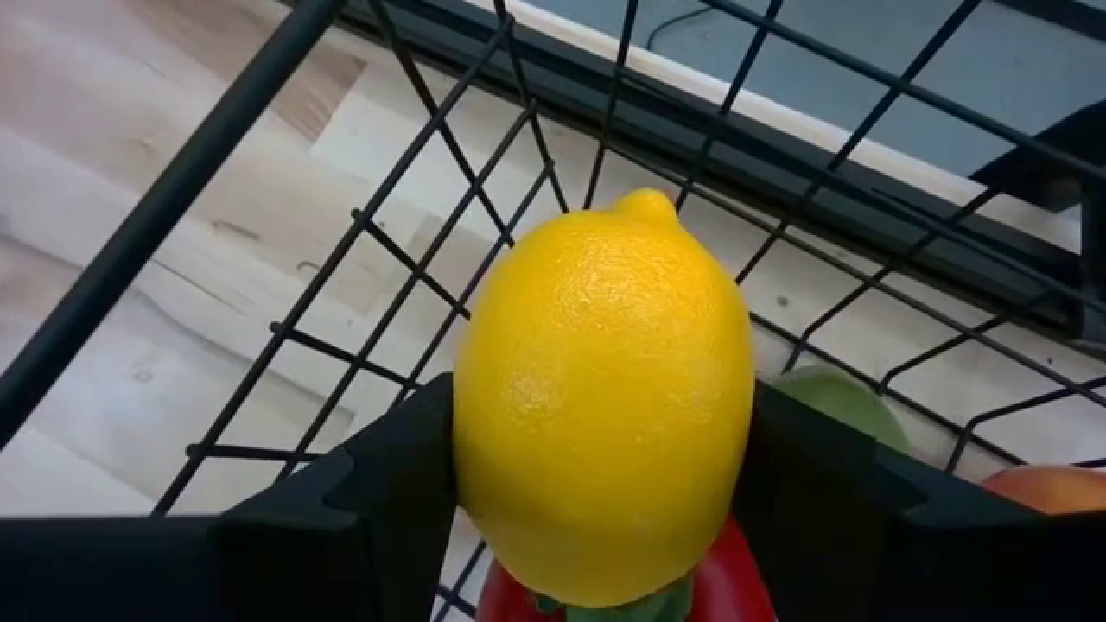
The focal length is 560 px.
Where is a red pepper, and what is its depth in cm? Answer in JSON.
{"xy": [731, 598], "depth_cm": 12.0}
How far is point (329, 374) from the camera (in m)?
0.194
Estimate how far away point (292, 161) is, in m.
0.215
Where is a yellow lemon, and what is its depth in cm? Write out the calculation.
Pixel: (605, 377)
Edge pixels: (454, 393), (750, 403)
Size in pixels = √((750 - 454)² + (403 - 393)²) = 296 px
True size ≈ 4.5 cm
Depth = focal length × true size / size in pixels = 560 × 4.5 / 296 = 8.5 cm
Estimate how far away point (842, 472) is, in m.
0.068
